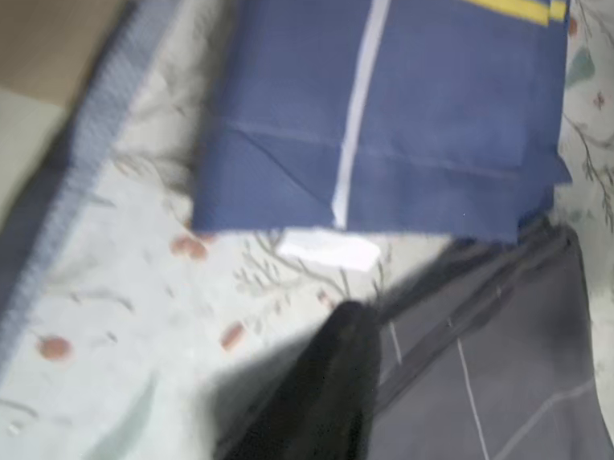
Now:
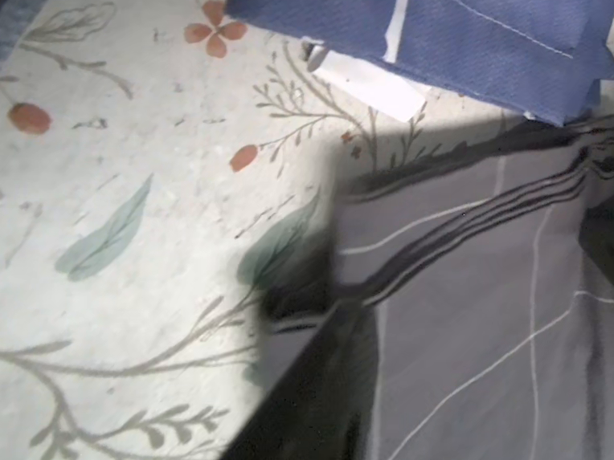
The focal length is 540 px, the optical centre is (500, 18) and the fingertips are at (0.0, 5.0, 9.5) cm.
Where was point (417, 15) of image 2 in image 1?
[361, 180]
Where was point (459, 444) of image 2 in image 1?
out of view
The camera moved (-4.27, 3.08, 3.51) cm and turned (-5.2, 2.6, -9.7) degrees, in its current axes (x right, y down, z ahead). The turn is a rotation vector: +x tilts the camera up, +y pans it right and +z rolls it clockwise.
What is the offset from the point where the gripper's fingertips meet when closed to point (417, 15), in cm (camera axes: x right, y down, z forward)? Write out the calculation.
Same point in image 1: (361, 180)
Lens distortion: small
With the camera's turn undone = (361, 180) rotated by (5.2, -2.6, 9.7) degrees = (317, 103)
Parallax in x = 317 − 417 = -100 px
Pixels from centre = 317 − 500 = -183 px
Depth = (focal length × move right − pixels from centre × move ahead) / parallax = (540 × (-4.27) − (-183) × 3.51) / (-100) = (-2305.8 − (-642.33)) / (-100) = -1663.47 / (-100) = 16.6 cm
Right of the camera = (x − centre x) × depth / focal length = (417 − 500) × 16.6 / 540 = -2.6 cm
Down from the camera = (y − centre y) × depth / focal length = (15 − 18) × 16.6 / 540 = -0.1 cm
Offset = (right, down, depth) − fingertips = (-2.6, -0.1, 16.6) − (0.0, 5.0, 9.5) = (-2.6, -5.1, 7.1) cm
Between the fingers? no
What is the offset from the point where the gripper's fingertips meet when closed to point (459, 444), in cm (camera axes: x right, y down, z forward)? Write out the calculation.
Same point in image 1: out of view, so can't triangulate
Estimated depth ≈ 20.9 cm
Right of the camera ≈ -1.6 cm
Down from the camera ≈ 15.5 cm
Offset = (right, down, depth) − fingertips = (-1.6, 15.5, 20.9) − (0.0, 5.0, 9.5) = (-1.6, 10.5, 11.4) cm
Between the fingers? no
